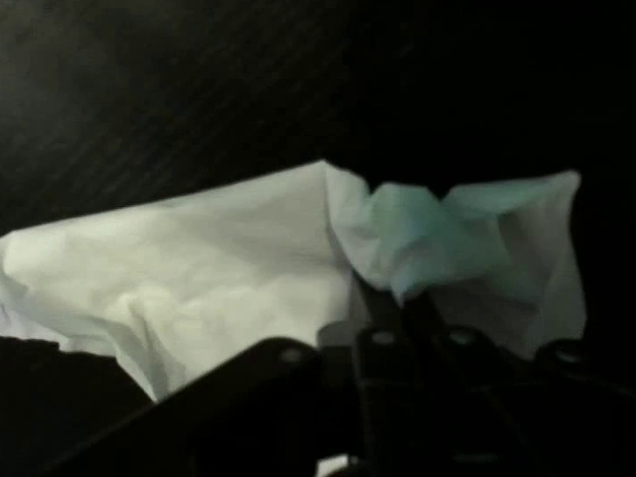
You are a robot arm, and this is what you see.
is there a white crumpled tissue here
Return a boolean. true
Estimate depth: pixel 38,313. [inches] 6.9 inches
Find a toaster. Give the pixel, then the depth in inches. The camera can't see the toaster from here.
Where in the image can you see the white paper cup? This photo doesn't show any white paper cup.
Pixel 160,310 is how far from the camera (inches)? 7.0 inches
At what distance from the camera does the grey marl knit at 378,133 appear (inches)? I can't spot any grey marl knit.
